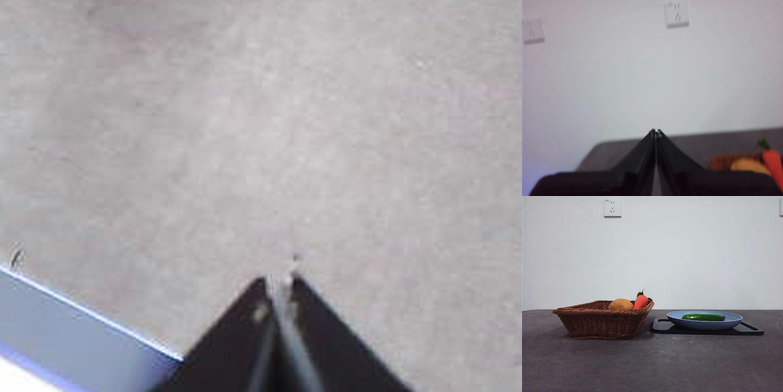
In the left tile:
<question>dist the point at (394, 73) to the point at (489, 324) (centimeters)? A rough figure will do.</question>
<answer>12 centimeters.</answer>
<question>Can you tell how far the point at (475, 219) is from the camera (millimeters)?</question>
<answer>395 millimeters.</answer>
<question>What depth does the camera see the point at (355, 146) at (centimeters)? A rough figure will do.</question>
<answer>42 centimeters.</answer>
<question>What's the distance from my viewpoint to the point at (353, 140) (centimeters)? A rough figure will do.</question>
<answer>42 centimeters.</answer>
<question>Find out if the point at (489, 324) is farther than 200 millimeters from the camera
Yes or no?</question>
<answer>Yes.</answer>
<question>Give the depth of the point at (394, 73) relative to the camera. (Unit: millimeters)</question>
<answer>420 millimeters.</answer>
